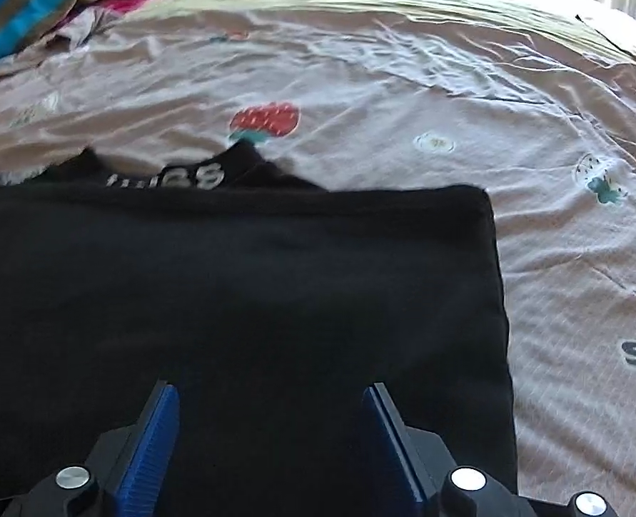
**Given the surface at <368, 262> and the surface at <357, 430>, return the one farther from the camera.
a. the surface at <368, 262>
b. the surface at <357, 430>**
a. the surface at <368, 262>

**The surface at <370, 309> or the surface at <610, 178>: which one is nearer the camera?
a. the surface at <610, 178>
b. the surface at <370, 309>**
b. the surface at <370, 309>

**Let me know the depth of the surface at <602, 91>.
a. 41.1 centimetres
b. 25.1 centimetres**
a. 41.1 centimetres

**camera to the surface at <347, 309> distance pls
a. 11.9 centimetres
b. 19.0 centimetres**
b. 19.0 centimetres

